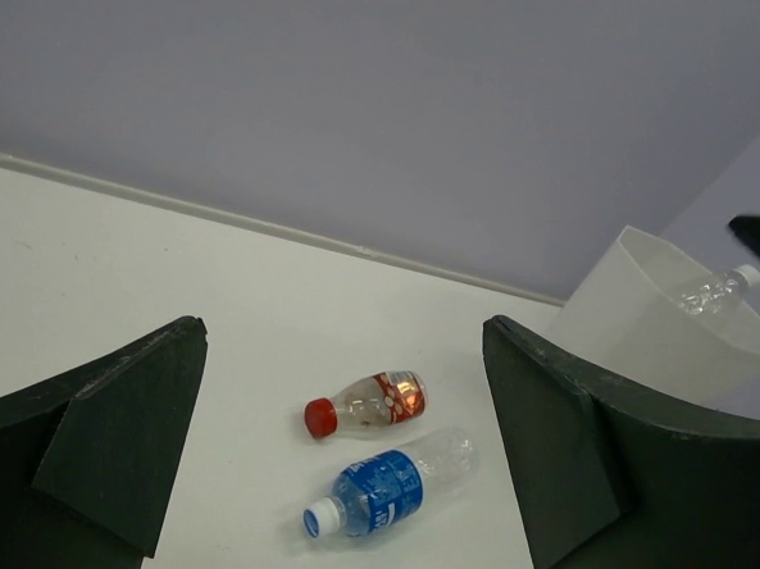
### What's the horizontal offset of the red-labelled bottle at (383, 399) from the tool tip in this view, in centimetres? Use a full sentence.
Seen from the wrist camera, the red-labelled bottle at (383, 399) is offset from the fingertips by 2.9 centimetres to the right.

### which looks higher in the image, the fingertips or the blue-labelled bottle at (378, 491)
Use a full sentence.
The fingertips are higher in the image.

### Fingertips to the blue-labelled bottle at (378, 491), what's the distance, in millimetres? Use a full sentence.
The distance from the fingertips to the blue-labelled bottle at (378, 491) is 361 millimetres.

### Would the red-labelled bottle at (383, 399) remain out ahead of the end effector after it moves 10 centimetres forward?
yes

